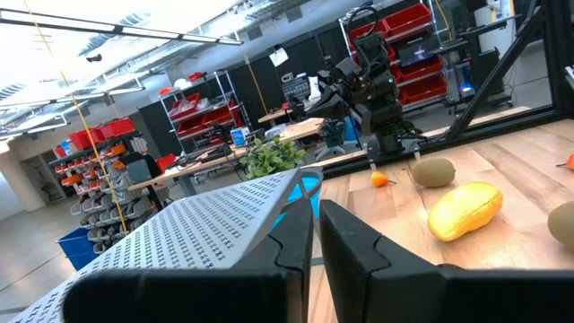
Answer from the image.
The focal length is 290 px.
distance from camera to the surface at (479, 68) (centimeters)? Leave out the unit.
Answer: 358
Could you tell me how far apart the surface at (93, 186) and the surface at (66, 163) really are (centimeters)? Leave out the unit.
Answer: 39
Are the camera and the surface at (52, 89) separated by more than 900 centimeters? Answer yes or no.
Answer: No.
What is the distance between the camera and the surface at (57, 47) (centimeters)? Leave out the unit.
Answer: 408
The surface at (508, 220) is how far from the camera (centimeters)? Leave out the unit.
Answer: 39
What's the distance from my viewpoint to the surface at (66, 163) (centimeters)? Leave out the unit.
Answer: 302
